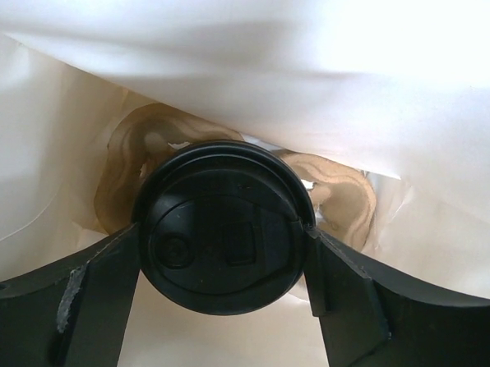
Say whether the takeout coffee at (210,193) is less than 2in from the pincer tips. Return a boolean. True
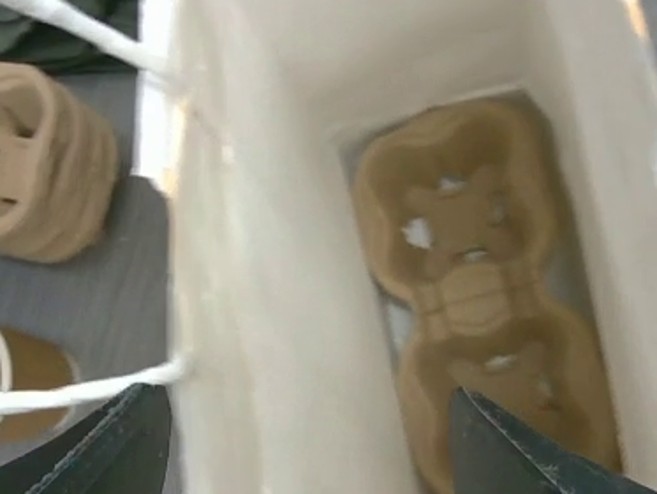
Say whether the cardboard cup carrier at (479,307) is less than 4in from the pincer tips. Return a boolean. False
